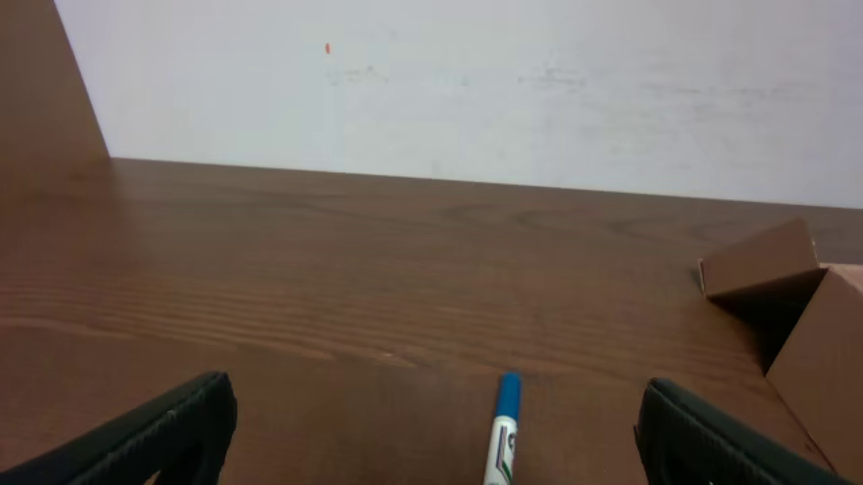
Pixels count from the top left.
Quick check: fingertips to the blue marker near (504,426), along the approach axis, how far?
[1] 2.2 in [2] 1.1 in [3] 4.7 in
[3]
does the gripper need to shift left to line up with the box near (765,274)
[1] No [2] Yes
[1]
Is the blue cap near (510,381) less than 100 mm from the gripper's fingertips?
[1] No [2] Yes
[1]
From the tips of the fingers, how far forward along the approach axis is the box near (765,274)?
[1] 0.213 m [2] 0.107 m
[1]
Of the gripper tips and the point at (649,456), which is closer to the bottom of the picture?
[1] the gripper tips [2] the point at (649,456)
[2]
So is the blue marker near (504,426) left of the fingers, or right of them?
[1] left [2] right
[2]
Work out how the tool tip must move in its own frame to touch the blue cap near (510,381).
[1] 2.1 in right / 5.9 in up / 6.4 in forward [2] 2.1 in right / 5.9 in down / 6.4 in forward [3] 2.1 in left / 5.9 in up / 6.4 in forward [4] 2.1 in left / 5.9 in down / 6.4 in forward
[2]
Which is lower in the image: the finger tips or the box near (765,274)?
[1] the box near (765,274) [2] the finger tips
[2]
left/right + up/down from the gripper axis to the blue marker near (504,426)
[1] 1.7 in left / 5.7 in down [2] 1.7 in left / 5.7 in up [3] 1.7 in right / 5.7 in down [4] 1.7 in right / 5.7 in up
[3]
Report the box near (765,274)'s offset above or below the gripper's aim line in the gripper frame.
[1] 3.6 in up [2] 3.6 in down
[2]
